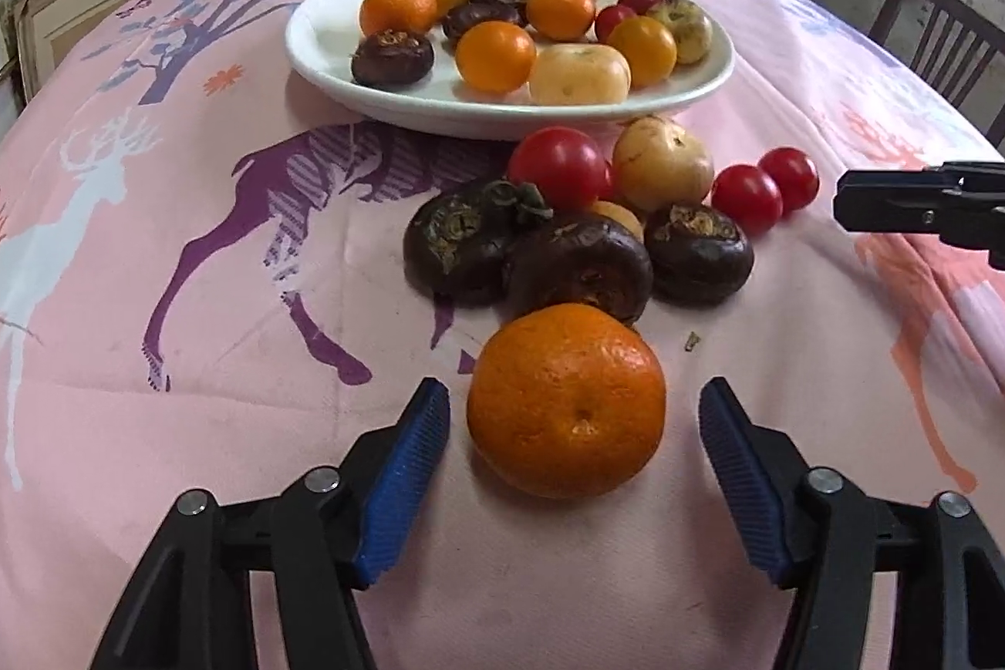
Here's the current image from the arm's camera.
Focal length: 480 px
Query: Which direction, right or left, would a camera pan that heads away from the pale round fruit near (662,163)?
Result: Left.
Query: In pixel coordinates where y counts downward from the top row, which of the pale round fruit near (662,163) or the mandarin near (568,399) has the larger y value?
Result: The mandarin.
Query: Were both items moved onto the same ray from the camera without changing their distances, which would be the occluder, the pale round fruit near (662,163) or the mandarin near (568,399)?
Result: The mandarin.
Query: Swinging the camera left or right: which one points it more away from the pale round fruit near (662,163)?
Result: Left.
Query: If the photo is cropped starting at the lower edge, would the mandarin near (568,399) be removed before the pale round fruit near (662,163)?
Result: Yes.
